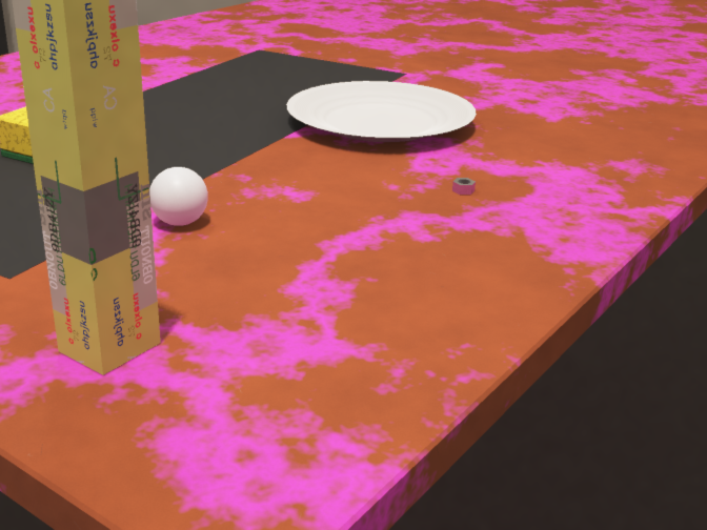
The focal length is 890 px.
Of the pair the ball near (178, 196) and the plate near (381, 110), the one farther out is the plate.
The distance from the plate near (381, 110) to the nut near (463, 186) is 21.5 cm.
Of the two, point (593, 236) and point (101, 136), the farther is point (593, 236).
